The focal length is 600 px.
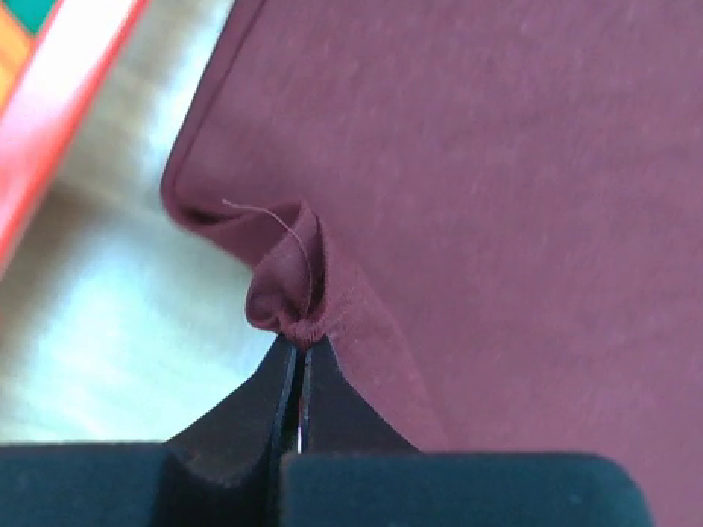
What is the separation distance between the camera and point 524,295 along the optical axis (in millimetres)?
234

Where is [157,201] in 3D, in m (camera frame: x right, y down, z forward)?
(-0.066, -0.021, 0.199)

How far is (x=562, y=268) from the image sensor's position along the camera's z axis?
236mm

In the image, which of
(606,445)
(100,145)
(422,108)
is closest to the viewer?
(100,145)

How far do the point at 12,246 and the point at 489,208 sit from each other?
0.528 feet

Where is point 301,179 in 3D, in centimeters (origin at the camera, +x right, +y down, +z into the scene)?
(-1.8, -2.9, 20.7)

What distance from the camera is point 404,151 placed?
0.702 ft

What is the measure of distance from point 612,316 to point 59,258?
211 mm

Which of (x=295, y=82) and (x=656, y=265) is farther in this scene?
(x=656, y=265)

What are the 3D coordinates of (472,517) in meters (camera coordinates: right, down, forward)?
(0.006, 0.013, 0.031)

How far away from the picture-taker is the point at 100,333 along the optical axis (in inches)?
7.95

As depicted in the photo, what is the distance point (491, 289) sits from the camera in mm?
231

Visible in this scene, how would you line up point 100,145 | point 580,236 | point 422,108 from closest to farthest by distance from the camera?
point 100,145, point 422,108, point 580,236

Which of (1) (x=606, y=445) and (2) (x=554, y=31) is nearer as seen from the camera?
(2) (x=554, y=31)

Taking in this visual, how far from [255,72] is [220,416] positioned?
139mm

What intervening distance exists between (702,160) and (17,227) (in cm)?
24.5

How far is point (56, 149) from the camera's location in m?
0.12

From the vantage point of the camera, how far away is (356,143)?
0.21 m

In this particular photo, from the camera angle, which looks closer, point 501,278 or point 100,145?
point 100,145

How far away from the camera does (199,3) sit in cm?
19.1

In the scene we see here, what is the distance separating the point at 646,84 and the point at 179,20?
0.569ft

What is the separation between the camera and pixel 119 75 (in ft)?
0.62

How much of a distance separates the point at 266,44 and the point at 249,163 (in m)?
0.04
